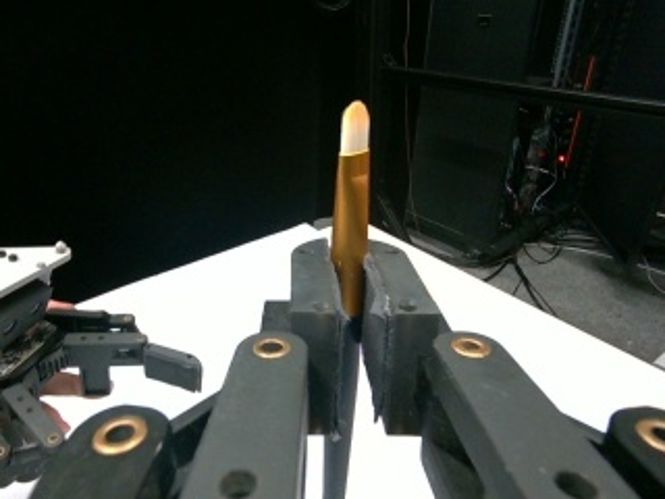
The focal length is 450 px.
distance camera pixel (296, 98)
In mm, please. 1510 mm
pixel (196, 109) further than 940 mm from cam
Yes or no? yes
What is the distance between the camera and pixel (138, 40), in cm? 109.4 cm
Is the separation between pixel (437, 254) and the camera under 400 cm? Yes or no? yes
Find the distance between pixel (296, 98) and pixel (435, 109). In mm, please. 494 mm
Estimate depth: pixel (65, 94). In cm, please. 101.9 cm
